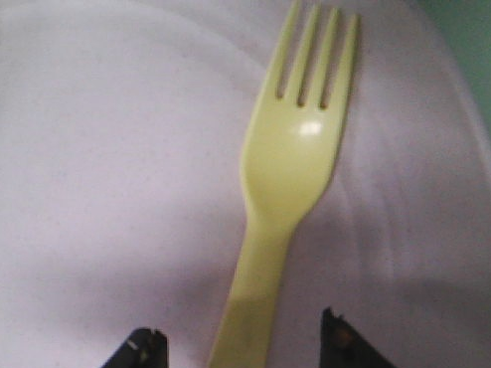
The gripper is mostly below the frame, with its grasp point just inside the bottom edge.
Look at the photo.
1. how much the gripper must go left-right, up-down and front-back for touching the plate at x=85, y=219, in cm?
Left: 4.6 cm, up: 2.2 cm, forward: 3.8 cm
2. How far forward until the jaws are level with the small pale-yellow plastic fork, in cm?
Approximately 3.5 cm
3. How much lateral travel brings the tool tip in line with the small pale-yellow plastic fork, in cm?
Right: 1.4 cm
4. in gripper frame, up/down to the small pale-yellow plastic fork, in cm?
Up: 4.9 cm
